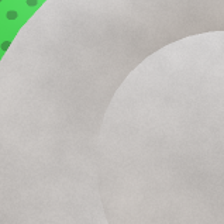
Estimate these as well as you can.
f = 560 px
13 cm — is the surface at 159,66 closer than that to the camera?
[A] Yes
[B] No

[B]

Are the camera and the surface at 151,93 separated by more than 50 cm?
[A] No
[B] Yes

[A]

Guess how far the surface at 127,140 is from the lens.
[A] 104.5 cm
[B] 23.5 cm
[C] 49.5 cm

[B]

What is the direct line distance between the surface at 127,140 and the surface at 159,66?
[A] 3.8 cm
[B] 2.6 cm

[A]

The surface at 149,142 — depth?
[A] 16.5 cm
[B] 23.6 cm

[B]

